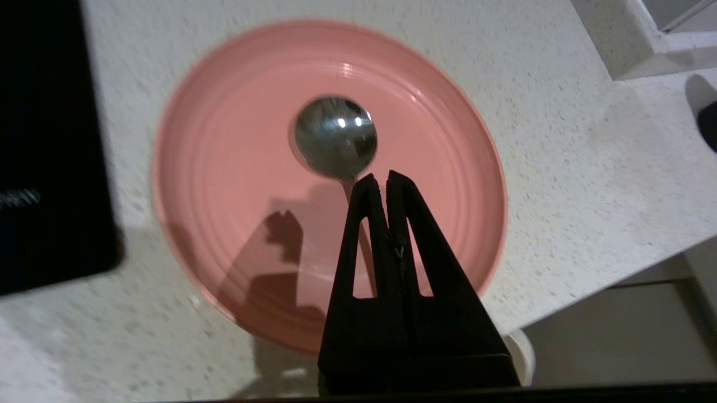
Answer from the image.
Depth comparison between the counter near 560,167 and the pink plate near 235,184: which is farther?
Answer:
The counter
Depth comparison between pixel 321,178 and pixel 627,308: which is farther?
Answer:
Pixel 627,308
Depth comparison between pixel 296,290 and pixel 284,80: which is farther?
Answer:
Pixel 284,80
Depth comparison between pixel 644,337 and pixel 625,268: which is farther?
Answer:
Pixel 644,337
